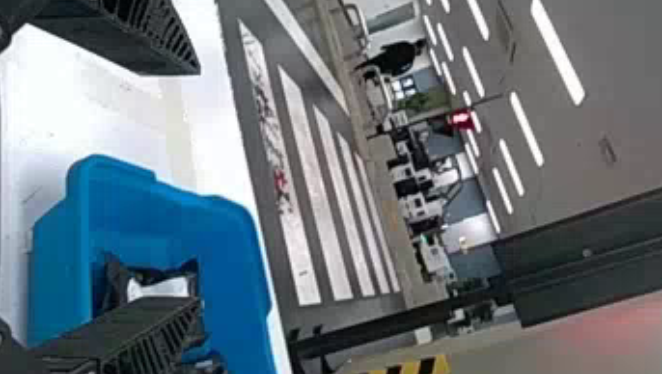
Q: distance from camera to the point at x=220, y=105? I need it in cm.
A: about 69.2 centimeters
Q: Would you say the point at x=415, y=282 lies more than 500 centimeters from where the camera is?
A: yes
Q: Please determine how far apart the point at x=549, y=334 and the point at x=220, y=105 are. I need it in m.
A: about 2.057 meters
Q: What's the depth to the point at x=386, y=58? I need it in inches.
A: about 308.5 inches
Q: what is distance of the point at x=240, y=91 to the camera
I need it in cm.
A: about 288.8 centimeters
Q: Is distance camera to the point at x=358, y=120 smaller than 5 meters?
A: no
